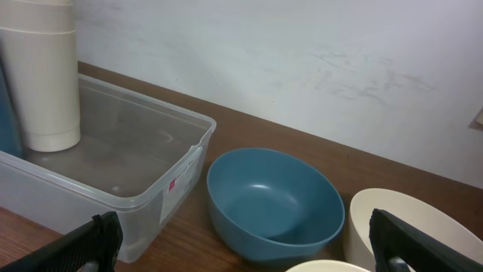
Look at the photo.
- Need the left-right offset of the container at (128,172) wrt the fingertips. [centimeters]
- left 16.4 centimetres
- How far must the jaws travel forward to reach the level of the blue bowl at (277,215) (centimeters)?
- 19.5 centimetres
- How far ahead of the fingertips, in the direction they point, is the container at (128,172) (centimeters)?
- 22.9 centimetres
